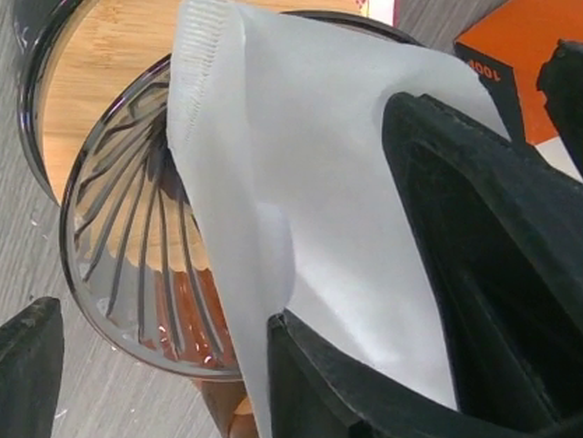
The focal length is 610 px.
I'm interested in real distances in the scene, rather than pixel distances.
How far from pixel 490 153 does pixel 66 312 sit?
0.281 m

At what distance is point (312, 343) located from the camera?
115mm

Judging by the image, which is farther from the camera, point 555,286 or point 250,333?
point 250,333

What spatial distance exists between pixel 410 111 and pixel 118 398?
12.94 inches

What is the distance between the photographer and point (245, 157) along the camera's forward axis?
5.38 inches

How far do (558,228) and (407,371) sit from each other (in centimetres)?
5.5

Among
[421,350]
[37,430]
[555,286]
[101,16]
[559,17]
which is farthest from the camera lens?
[559,17]

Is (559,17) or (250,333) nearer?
(250,333)

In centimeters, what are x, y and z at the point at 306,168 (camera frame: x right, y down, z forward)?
(0.3, -1.1, 13.6)

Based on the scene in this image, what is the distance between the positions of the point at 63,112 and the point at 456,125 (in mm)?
113

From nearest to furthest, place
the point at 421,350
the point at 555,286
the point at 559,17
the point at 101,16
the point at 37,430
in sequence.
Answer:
the point at 555,286, the point at 37,430, the point at 421,350, the point at 101,16, the point at 559,17

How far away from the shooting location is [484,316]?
11.3 cm

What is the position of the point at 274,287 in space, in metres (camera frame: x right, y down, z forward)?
(-0.004, 0.016, 0.139)

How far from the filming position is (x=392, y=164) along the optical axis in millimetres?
131

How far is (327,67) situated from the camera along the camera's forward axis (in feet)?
0.430

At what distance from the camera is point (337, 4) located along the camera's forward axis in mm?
204

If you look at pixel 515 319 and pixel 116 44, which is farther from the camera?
pixel 116 44

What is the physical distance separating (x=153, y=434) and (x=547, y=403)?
37.4 cm

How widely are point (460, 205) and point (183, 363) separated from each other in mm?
86

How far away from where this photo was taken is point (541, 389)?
10.3 cm

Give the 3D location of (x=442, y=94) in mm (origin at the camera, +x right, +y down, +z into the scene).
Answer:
(29, -25, 130)

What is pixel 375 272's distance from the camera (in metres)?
0.136

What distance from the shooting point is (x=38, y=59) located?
6.97 inches
